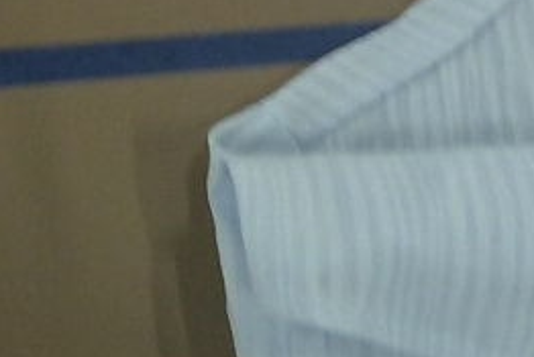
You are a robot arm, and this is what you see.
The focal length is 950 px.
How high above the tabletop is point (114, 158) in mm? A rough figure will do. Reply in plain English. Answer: Point (114, 158) is 0 mm above the tabletop.
